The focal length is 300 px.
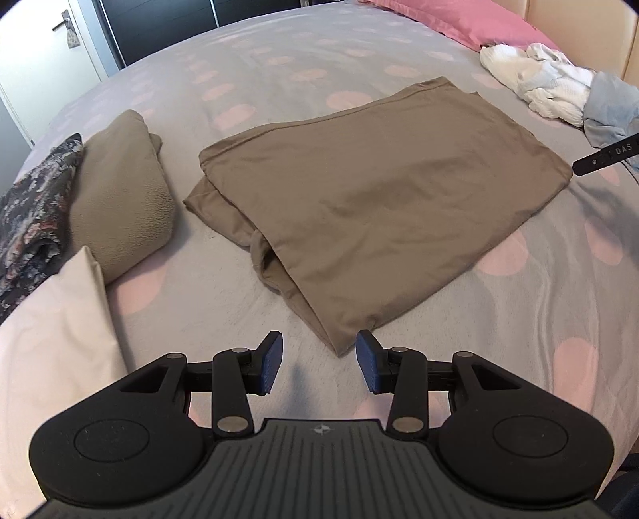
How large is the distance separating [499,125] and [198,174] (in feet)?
1.387

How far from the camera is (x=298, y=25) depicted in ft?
2.647

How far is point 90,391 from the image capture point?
163 mm

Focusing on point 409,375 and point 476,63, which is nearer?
point 409,375

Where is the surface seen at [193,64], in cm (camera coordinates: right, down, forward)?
(-37.3, -58.9, 66.3)

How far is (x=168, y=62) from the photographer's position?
75.0cm

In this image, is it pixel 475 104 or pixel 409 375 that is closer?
pixel 409 375

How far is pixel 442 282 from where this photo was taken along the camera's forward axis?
230 mm

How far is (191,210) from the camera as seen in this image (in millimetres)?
302

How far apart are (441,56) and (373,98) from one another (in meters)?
0.341

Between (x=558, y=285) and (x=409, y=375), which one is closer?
(x=409, y=375)

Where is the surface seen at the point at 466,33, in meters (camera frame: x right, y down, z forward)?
(0.452, -0.724, 0.627)

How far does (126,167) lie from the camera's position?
26.4cm

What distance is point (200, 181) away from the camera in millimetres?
312

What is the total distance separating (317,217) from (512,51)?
0.713 metres

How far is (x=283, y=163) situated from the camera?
0.309 metres

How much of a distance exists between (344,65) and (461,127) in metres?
0.320

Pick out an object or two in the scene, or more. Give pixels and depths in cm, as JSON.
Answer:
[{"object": "tan garment", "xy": [359, 199], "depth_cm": 26.8}]
